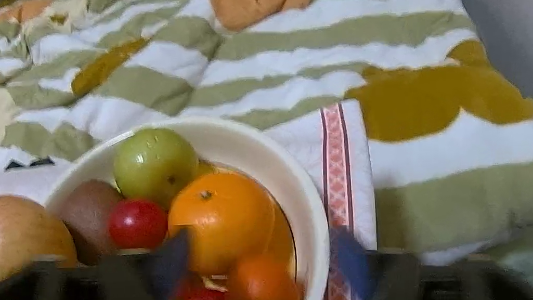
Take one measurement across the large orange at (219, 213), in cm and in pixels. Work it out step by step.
Physical span ≈ 5.0 cm
Edge pixels: (196, 177), (247, 257)
Apparent span = √((247 - 196)² + (257 - 177)²) = 95 px
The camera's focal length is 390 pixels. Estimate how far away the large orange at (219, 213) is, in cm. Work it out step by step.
Depth = focal length × physical span / apparent span = 390 × 5.0 / 95 = 20.5 cm
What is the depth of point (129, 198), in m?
0.232
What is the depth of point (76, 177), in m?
0.257
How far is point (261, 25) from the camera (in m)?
0.727
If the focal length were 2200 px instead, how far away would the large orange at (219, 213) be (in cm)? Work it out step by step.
Depth = focal length × physical span / apparent span = 2200 × 5.0 / 95 = 115.8 cm
